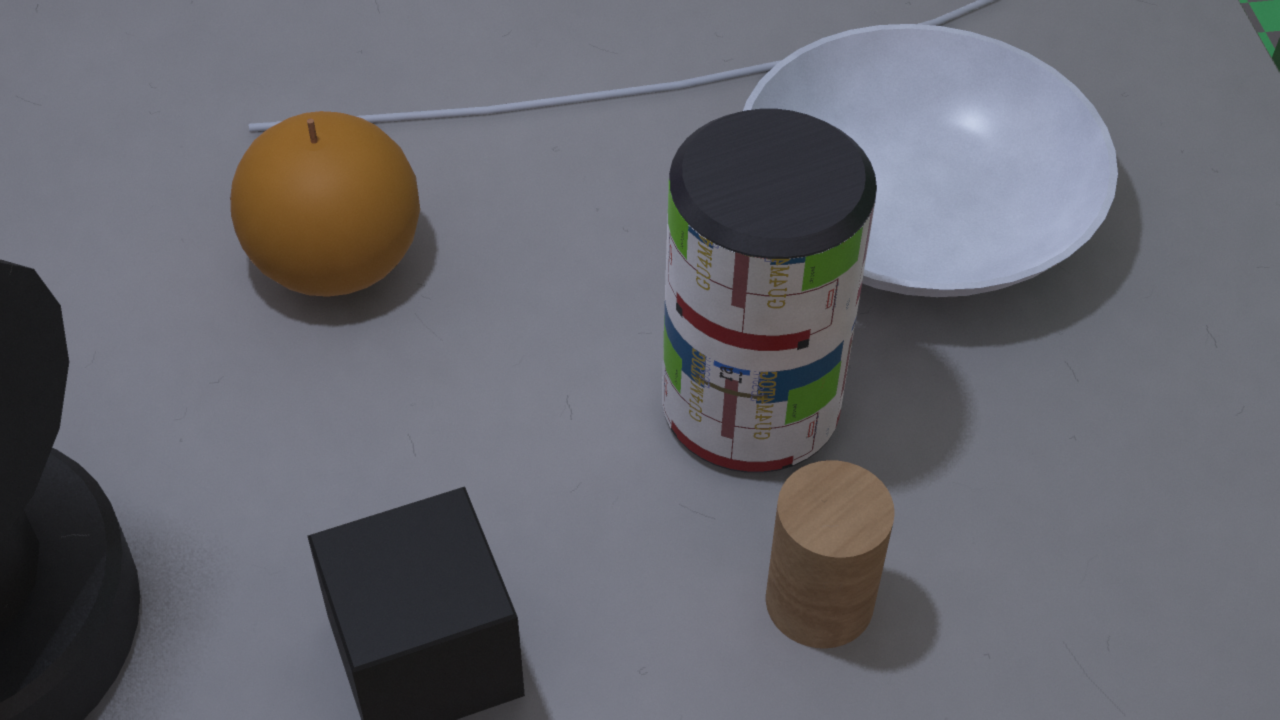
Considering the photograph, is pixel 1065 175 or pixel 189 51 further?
pixel 189 51

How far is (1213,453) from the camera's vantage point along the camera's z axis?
0.63 m

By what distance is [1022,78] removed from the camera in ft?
2.34

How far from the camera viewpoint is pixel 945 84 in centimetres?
72.5

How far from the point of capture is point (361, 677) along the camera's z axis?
514mm

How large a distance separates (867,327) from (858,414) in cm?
4.3

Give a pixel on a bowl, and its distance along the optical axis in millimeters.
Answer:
[956,152], 719 millimeters

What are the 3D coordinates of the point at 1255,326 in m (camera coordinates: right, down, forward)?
(0.238, -0.013, 0.666)

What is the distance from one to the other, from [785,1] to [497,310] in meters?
0.22

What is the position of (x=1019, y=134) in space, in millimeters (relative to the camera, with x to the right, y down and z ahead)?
(157, -93, 712)

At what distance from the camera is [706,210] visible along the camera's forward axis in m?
0.53

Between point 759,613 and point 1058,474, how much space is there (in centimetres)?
12.5

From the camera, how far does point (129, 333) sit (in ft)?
2.16

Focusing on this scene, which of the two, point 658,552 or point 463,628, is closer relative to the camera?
point 463,628

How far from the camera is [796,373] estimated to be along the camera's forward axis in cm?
57.3

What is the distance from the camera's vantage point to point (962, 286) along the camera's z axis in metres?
0.63

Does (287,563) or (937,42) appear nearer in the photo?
(287,563)

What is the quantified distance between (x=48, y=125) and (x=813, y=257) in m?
0.37

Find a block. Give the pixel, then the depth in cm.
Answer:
[420,611], 52.2 cm
